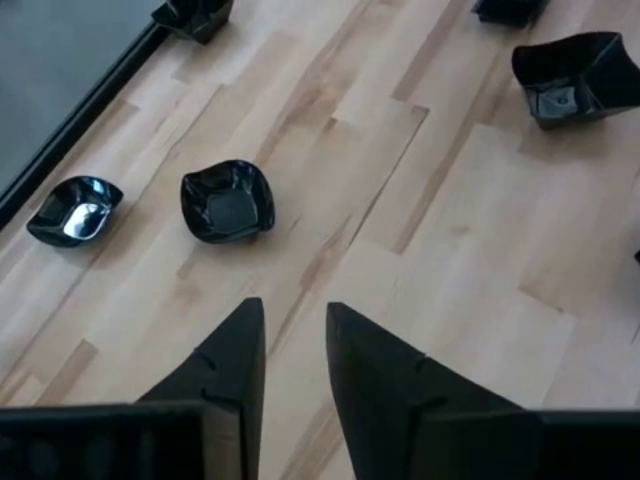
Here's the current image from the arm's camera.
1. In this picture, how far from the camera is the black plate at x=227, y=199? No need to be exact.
About 16 in.
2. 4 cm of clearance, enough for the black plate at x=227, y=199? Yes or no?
No.
